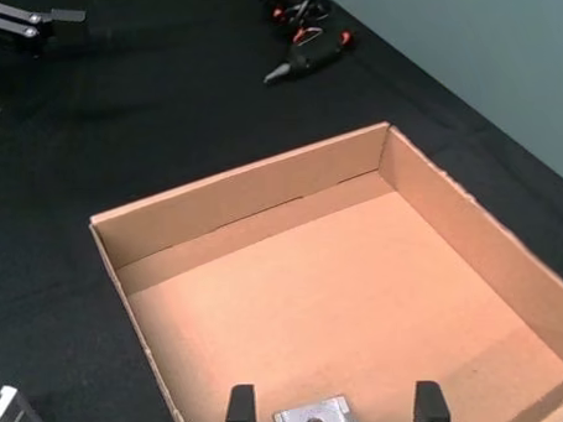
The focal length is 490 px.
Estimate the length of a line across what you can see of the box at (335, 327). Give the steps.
Real size: about 20.7 cm
Endpoints: (168, 402), (521, 245)
Size in pixels = sqrt((521 - 168)^2 + (402 - 245)^2) = 386 px
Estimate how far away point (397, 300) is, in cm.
28.6
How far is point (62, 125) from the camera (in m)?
0.360
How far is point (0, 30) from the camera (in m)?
0.270
